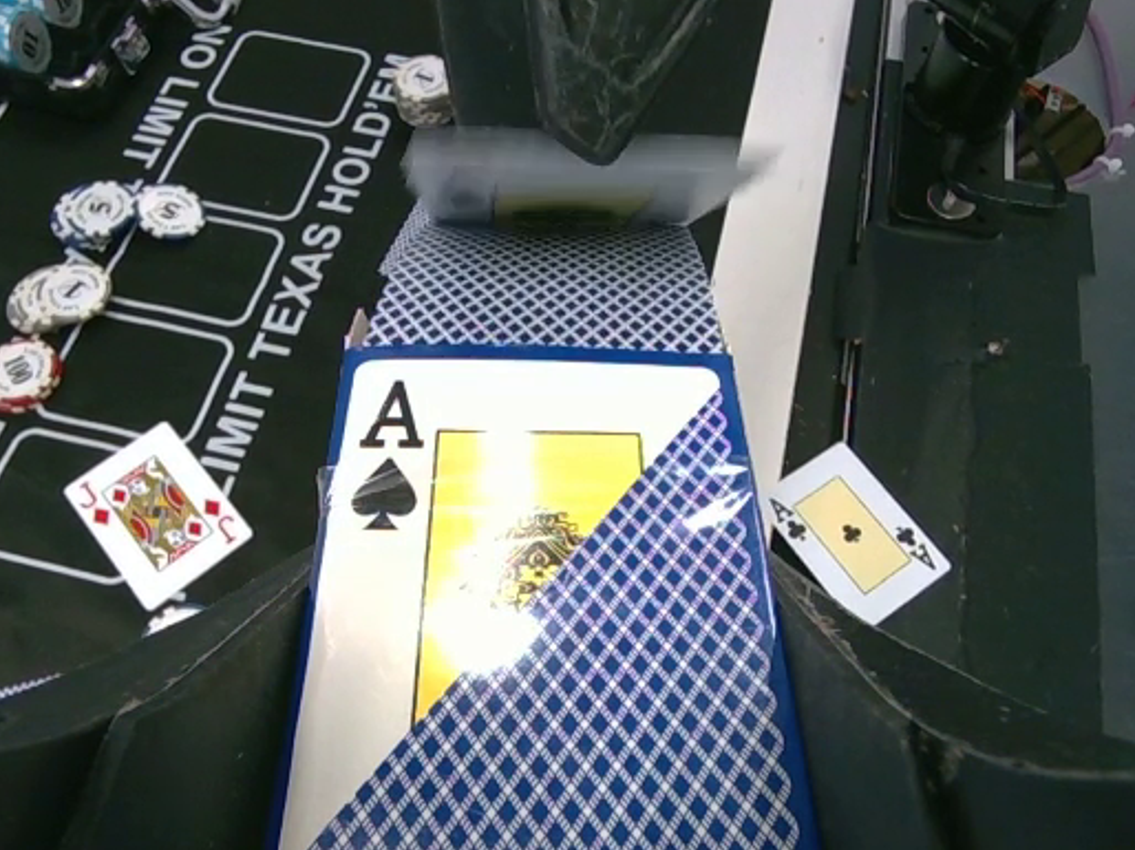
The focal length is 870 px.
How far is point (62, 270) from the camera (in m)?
0.490
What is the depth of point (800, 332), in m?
0.504
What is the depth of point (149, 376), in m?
0.481
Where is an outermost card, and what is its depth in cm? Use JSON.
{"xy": [851, 533], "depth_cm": 45.4}
